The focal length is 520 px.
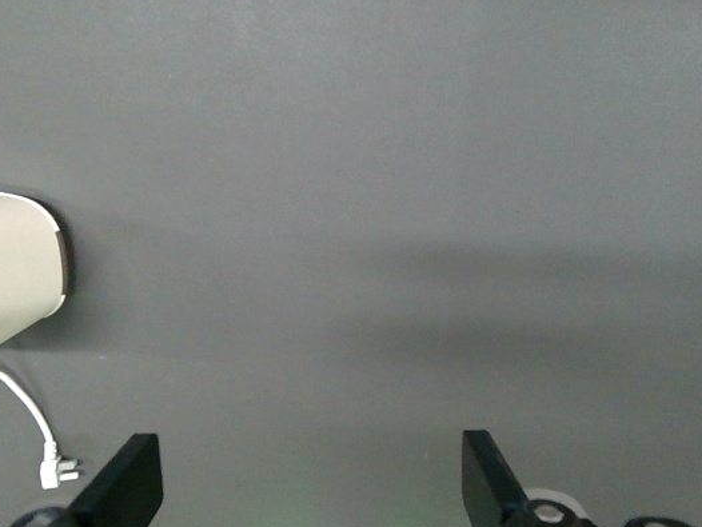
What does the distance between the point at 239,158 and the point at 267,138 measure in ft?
0.114

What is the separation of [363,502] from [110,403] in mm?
322

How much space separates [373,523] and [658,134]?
0.530 metres

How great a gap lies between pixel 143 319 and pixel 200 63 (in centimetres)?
27.7

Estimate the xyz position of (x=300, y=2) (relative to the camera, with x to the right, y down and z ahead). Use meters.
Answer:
(-0.046, -0.238, 0.470)

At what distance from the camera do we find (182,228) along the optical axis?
0.534 m

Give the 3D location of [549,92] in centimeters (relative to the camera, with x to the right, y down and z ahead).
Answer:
(18.4, -15.9, 48.1)

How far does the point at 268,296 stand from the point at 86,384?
247 millimetres

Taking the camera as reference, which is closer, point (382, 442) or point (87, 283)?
point (87, 283)

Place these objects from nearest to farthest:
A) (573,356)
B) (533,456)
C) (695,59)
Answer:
(695,59), (573,356), (533,456)

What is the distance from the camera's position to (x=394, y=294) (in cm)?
54.3

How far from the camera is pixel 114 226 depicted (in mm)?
537

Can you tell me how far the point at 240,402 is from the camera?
1.927ft

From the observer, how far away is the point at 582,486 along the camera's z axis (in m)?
0.596

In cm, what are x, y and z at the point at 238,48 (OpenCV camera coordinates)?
(-10.6, -20.1, 48.3)

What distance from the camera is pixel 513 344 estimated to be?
55.2cm

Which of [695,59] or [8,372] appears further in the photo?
[8,372]

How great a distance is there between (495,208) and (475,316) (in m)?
0.115

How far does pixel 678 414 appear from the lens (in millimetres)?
565

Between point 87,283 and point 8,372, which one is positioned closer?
point 87,283

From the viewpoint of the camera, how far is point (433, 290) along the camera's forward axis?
0.540 meters

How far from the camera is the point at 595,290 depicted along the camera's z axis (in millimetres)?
531

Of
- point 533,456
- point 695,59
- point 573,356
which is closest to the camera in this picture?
point 695,59
